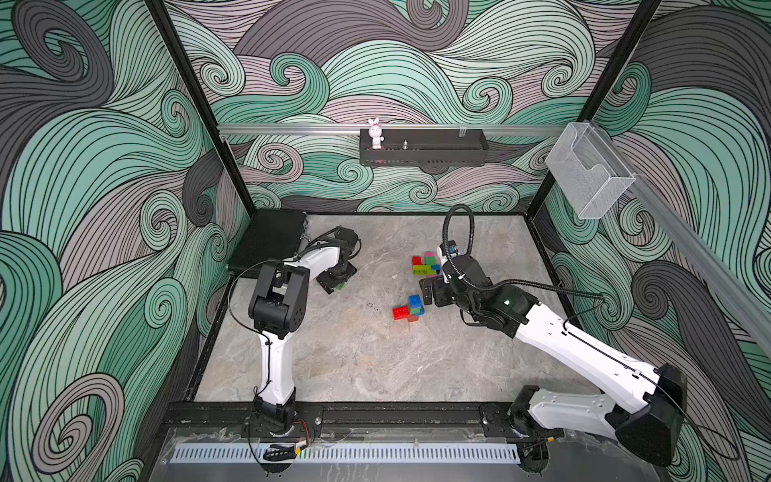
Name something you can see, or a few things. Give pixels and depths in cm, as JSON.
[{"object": "blue lego brick", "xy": [415, 300], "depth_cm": 85.0}, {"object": "red long lego brick", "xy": [401, 312], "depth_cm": 88.6}, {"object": "black base rail", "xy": [460, 419], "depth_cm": 76.4}]
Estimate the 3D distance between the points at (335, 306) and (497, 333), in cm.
51.9
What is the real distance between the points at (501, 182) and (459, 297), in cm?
74.5
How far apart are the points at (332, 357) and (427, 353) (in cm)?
28.1
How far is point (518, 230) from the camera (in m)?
1.184
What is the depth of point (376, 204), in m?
1.232
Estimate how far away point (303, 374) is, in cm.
82.7
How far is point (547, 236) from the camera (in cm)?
116.9
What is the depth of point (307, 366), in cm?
84.3
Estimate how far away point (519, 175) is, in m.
1.141
